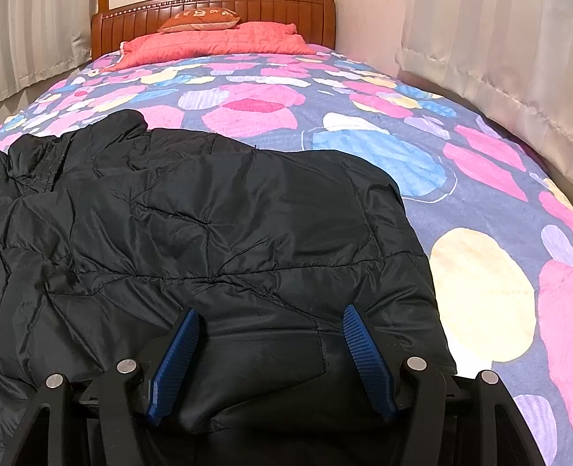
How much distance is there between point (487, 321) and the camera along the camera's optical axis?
12.4 cm

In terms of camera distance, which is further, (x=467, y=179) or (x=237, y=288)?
(x=467, y=179)

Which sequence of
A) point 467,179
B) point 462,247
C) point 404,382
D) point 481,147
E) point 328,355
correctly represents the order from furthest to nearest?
point 481,147
point 467,179
point 462,247
point 328,355
point 404,382

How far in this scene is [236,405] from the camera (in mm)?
85

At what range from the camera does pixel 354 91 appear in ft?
1.60

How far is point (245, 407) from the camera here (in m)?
0.09

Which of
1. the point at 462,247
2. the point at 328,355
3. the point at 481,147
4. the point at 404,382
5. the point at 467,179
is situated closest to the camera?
the point at 404,382

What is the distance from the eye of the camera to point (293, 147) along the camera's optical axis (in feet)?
0.84

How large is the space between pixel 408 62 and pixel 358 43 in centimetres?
57.8

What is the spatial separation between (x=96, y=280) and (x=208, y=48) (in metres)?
1.13

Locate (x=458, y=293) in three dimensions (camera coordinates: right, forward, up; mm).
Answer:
(107, 139, -36)

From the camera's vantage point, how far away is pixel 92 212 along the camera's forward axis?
0.15 metres

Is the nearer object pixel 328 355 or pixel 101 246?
pixel 328 355

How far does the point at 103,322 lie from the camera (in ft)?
0.34

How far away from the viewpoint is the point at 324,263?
0.425 ft

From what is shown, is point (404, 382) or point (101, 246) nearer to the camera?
point (404, 382)

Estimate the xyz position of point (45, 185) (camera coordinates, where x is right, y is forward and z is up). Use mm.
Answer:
(-214, 168, 46)

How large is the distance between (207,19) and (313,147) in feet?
3.72

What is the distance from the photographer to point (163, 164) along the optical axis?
182 millimetres

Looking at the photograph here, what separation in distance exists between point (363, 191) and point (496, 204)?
0.18 meters

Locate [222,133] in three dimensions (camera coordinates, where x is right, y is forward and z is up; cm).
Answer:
(-6.7, 27.1, 10.6)

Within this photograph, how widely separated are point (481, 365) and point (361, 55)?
4.436ft

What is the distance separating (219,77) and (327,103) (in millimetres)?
281
